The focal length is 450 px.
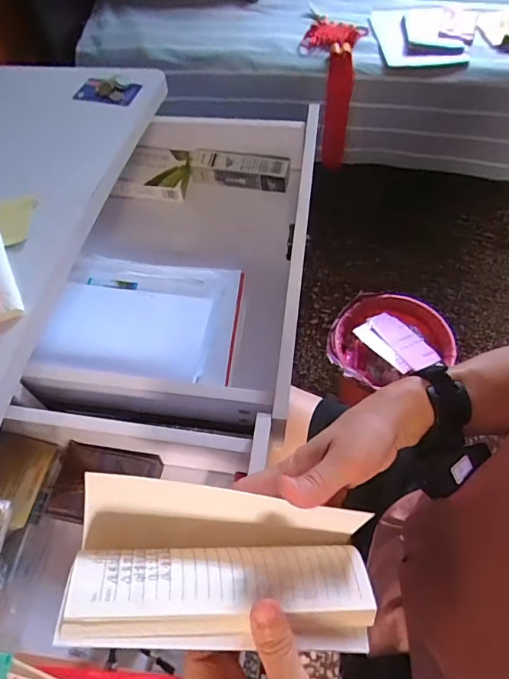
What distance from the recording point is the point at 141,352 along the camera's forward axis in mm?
560

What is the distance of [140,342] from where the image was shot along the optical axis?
56.8 cm

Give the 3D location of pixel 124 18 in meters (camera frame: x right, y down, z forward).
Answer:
(-0.341, -0.846, 1.196)

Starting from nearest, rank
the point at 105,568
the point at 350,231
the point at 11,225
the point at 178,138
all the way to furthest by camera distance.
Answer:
the point at 105,568
the point at 11,225
the point at 178,138
the point at 350,231

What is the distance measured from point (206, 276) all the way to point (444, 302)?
97.5 centimetres

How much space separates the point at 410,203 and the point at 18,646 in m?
1.425

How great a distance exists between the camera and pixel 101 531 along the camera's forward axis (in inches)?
12.64

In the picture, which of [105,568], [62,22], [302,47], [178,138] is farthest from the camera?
[62,22]

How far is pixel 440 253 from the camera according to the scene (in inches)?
56.48

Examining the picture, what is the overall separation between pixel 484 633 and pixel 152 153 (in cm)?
72.0

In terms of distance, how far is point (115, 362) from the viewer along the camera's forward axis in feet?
1.763

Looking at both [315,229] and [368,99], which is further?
[315,229]

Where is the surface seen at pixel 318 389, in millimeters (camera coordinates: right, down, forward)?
(180, 138, 1266)

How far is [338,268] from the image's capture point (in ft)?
4.870

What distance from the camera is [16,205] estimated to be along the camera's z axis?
0.528 meters

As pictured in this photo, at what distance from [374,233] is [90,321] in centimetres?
114.3

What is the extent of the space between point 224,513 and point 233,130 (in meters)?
0.572

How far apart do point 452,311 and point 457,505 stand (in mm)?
1136

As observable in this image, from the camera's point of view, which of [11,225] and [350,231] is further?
[350,231]

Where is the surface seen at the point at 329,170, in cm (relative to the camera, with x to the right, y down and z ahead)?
(22.1, -49.7, 133.1)

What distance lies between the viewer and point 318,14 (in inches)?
44.35

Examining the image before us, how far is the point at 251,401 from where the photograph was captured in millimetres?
491

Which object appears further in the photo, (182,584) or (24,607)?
(24,607)
